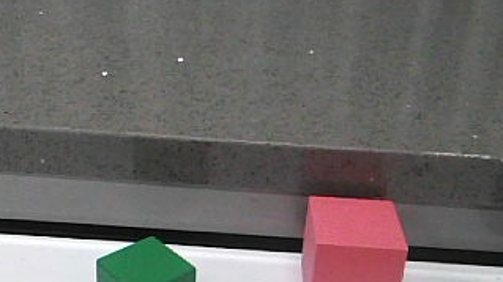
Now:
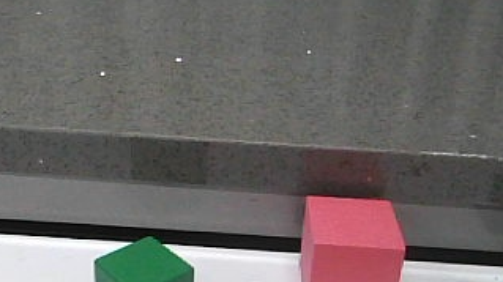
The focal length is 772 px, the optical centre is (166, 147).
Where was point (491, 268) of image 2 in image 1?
[493, 269]
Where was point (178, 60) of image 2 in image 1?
[180, 60]
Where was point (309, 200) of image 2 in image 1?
[311, 201]
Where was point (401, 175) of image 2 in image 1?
[403, 175]
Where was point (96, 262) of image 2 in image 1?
[98, 262]
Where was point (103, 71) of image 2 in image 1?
[105, 71]
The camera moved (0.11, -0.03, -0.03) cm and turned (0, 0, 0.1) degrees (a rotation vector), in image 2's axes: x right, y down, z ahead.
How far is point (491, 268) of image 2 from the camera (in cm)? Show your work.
Match in image 1: (493, 269)
Lens distortion: small
Corrected for the turn = (493, 269) rotated by (0, 0, -0.1) degrees = (493, 268)
Shift in x = 493 - 491 = 2 px, too small to triangulate
Depth ~ 58.8 cm
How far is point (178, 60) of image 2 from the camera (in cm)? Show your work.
Match in image 1: (180, 60)
Lens distortion: small
Corrected for the turn = (180, 60) rotated by (0, 0, -0.1) degrees = (180, 60)
Shift in x = 180 - 178 = 2 px, too small to triangulate
Depth ~ 69.8 cm
